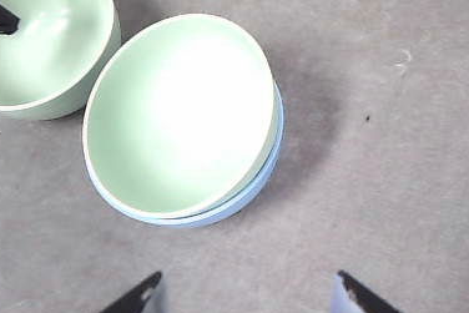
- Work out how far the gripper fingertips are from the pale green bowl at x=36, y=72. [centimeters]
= 41
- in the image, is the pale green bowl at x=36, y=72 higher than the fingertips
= yes
